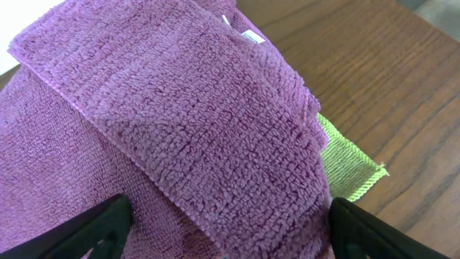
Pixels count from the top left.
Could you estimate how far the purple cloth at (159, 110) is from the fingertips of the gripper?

5.1 centimeters

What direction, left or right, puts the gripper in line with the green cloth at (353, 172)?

right

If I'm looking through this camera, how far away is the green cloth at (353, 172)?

14.8 centimeters

